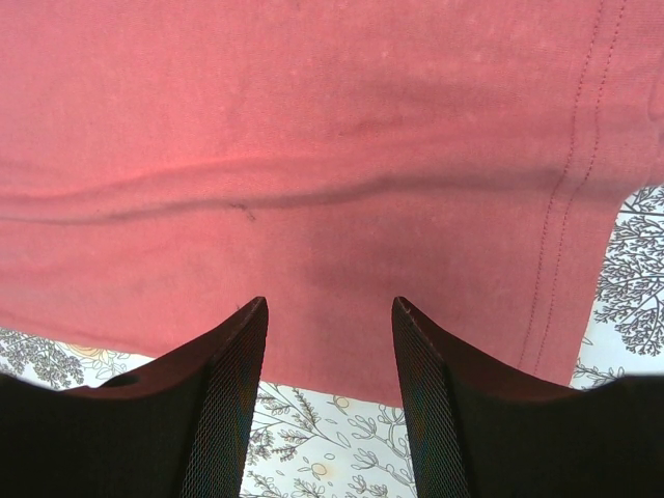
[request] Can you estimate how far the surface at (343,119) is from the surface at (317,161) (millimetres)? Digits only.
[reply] 20
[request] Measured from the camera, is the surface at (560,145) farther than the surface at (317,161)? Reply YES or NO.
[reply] NO
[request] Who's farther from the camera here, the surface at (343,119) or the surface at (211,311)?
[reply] surface at (211,311)
